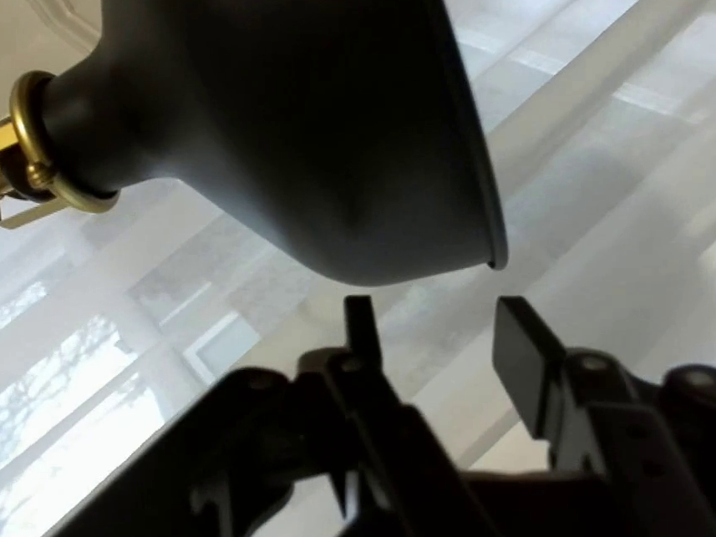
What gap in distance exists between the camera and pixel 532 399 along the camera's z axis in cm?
14.0

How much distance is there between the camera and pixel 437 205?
16.0 centimetres

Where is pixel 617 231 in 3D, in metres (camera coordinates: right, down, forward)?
(0.231, -0.033, 0.562)

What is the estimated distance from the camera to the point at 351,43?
13.5cm

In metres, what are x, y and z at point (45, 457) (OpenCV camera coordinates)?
(-0.311, 0.188, 0.593)

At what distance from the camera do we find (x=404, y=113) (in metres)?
0.141

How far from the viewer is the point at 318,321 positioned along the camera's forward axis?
529 mm

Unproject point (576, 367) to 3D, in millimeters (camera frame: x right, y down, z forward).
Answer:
(44, 20, 126)

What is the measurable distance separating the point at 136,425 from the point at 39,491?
0.361ft

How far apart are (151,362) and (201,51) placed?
53.9cm

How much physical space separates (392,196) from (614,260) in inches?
17.35

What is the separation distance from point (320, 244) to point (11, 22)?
1.596 m

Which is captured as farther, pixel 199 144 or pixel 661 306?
pixel 661 306

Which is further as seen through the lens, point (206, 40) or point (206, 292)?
point (206, 292)

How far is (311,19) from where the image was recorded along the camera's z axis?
13.6cm

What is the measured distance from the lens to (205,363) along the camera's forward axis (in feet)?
2.043

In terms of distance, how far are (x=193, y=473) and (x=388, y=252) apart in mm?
103

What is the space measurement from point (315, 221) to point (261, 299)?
19.11 inches

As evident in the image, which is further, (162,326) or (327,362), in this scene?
(162,326)

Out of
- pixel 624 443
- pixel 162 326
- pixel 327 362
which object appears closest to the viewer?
pixel 624 443

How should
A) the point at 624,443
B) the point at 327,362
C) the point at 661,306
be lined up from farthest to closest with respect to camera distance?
1. the point at 661,306
2. the point at 327,362
3. the point at 624,443

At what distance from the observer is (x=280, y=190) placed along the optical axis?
168 millimetres

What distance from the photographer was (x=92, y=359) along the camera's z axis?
2.146 ft
